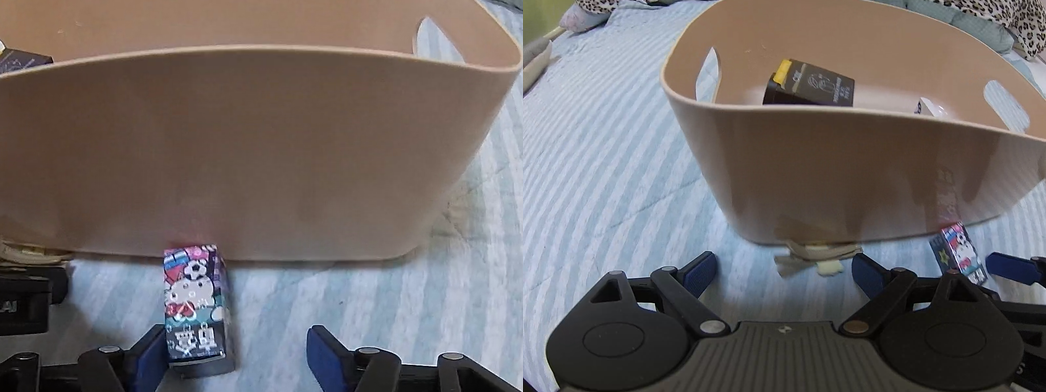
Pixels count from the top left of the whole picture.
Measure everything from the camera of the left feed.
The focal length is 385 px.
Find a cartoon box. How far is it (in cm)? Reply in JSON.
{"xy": [197, 310], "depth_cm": 14.8}
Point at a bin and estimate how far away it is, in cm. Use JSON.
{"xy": [194, 171], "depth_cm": 12.8}
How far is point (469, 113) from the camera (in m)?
0.10
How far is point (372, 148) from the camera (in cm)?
11.4
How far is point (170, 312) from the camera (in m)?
0.15
